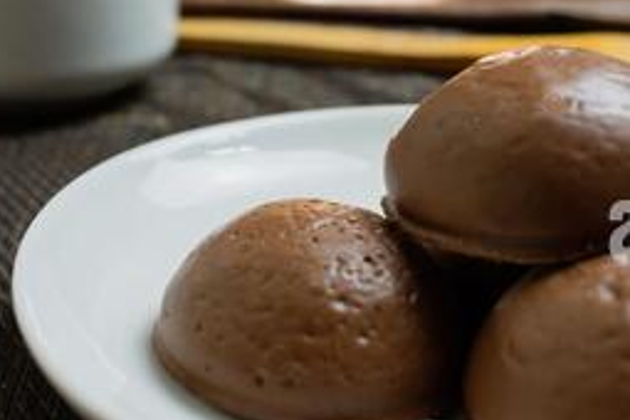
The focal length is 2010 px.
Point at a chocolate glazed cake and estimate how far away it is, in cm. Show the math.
Position in the image: (312, 322)
Edge pixels: (164, 300), (460, 344)
Span in the image = sqrt((460 - 164)^2 + (344 - 300)^2) = 299 px
Physical span ≈ 6.4 cm
Distance from the camera = focal length * physical span / span in the image = 2010 * 6.4 / 299 = 43.0 cm
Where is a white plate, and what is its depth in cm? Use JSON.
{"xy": [137, 260], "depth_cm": 49.5}
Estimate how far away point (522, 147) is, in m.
0.441
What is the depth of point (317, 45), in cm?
78.2
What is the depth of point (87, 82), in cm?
70.0
